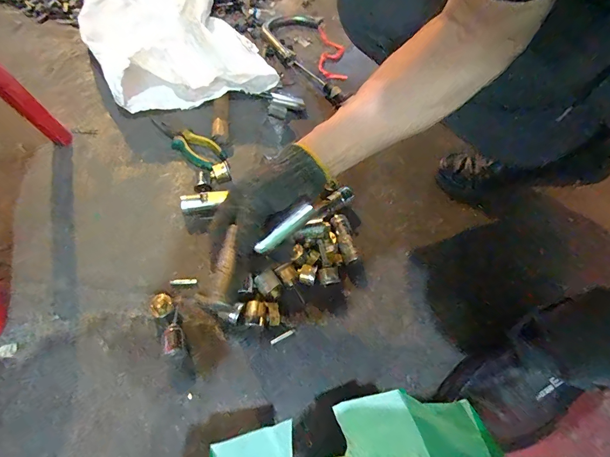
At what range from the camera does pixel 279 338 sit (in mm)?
457

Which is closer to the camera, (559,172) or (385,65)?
(385,65)

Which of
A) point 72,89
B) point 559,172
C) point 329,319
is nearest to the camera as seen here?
point 329,319

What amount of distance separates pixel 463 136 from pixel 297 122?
0.980ft

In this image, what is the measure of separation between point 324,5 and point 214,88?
1.799ft

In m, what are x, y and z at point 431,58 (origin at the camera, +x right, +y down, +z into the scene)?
(0.123, -0.166, 0.359)

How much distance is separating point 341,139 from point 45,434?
456 mm

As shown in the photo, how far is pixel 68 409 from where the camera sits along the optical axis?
394 mm

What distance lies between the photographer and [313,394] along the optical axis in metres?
0.43

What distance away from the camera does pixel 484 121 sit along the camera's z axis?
633 mm

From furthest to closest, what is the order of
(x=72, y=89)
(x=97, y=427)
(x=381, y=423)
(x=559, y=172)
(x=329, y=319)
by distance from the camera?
1. (x=72, y=89)
2. (x=559, y=172)
3. (x=329, y=319)
4. (x=97, y=427)
5. (x=381, y=423)

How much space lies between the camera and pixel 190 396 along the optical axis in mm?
413

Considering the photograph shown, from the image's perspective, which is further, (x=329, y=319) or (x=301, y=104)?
(x=301, y=104)

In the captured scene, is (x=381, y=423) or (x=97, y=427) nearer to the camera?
(x=381, y=423)

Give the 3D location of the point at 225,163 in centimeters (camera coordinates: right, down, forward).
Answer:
(-13.1, -10.5, 57.8)

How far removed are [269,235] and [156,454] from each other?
27.1 centimetres

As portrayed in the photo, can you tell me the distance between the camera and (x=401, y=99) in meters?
0.38

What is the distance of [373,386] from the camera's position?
44.2 cm

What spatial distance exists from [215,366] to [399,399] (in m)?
0.22

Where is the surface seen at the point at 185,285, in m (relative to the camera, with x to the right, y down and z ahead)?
(-0.163, 0.078, 0.480)

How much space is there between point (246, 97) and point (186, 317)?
17.04 inches

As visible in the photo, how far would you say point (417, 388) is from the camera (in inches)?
17.51

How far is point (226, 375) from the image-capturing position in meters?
0.43
